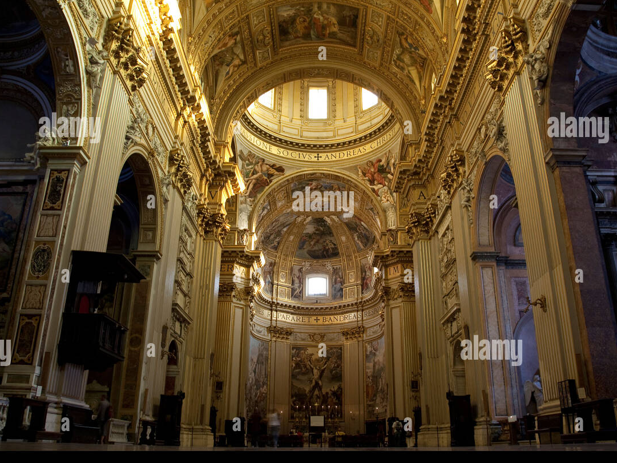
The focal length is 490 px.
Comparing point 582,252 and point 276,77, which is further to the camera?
point 276,77

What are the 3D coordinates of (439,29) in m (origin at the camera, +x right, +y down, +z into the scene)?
(4.11, -6.33, 15.12)

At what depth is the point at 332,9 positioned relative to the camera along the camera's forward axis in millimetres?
18203

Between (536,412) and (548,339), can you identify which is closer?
(548,339)

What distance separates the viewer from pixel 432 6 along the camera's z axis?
1520 centimetres

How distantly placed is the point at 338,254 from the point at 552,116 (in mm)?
28163

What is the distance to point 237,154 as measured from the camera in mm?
26357

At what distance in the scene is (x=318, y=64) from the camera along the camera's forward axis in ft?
66.1

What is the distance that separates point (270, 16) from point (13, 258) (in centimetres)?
1300

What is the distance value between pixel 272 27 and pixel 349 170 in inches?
459

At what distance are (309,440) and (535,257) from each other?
21457mm

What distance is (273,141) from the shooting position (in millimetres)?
28469

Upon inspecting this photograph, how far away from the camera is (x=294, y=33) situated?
19.2 m

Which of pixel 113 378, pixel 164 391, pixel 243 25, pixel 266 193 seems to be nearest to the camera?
pixel 113 378

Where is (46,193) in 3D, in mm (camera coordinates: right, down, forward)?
(-4311, -630, 8139)

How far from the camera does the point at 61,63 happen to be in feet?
28.1

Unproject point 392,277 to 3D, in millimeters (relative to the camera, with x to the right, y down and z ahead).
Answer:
(4311, 2372, 24831)

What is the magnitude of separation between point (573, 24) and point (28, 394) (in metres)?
10.2

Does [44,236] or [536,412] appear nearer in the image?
[44,236]

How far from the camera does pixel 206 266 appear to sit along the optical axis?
1770 centimetres

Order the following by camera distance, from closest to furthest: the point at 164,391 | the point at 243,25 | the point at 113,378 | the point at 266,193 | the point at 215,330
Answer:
the point at 113,378 < the point at 164,391 < the point at 243,25 < the point at 215,330 < the point at 266,193

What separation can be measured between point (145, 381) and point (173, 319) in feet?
9.36

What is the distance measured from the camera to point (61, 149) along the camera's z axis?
27.2ft
